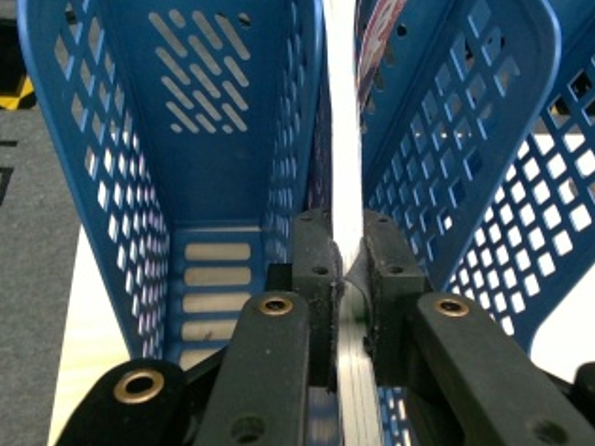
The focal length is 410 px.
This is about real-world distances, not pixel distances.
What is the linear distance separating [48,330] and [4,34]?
0.94m

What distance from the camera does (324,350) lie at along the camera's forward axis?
8.2 centimetres

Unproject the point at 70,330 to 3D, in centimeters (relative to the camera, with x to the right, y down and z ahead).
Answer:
(-18.3, 8.7, 33.2)

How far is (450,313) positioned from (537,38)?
0.12 meters

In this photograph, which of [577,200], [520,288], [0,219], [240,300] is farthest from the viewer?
[0,219]

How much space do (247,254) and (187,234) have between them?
2.32 inches

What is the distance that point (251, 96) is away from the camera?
0.25 m

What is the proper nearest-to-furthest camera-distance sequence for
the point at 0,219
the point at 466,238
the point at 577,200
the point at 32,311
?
the point at 466,238
the point at 577,200
the point at 32,311
the point at 0,219

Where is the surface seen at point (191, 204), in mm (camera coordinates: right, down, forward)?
(-90, -16, 349)

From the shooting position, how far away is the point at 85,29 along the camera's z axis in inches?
6.24

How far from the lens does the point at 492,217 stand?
307 mm

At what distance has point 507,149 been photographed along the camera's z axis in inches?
6.43

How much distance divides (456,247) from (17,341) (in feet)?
3.33

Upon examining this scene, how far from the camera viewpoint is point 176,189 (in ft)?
1.07

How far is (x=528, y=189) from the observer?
26.7 centimetres

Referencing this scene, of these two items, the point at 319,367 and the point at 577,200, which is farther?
the point at 577,200

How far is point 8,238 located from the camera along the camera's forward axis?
1011 millimetres

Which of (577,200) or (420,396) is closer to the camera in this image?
(420,396)

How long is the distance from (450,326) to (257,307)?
0.03 metres

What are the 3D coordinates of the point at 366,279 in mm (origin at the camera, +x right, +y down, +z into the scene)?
(16, 13, 93)

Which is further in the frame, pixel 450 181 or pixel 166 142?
pixel 166 142

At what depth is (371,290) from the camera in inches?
3.47

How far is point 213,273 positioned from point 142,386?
0.31 meters
